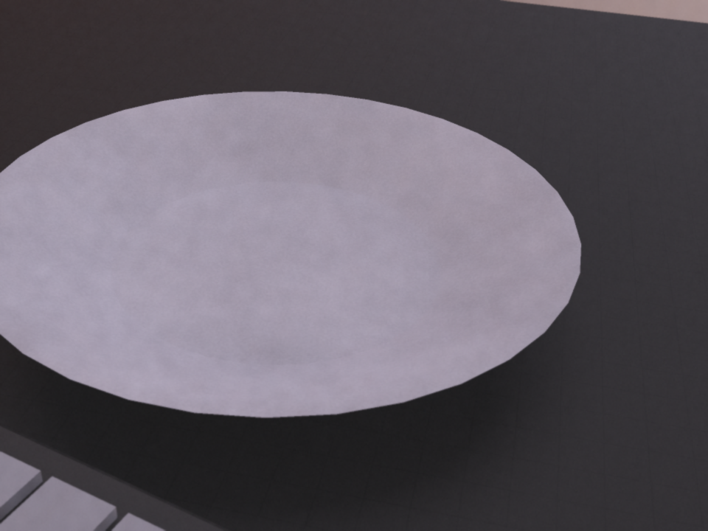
### Between the spot at [218, 321] and the spot at [322, 174], what's closest to the camera?
The spot at [218, 321].

### Depth to the plate located at [278, 254], please. [cm] Round it.
28 cm.

### Now find how far the plate located at [278, 254] is from the spot at [218, 321]. [cm] Round it.
4 cm.

### I need the actual distance from the spot at [442, 199] to the spot at [477, 100], not the on-screen one. [cm] Round it.
11 cm.

### Hey, which is nearer the camera, the spot at [477, 100] or the spot at [622, 414]?
The spot at [622, 414].

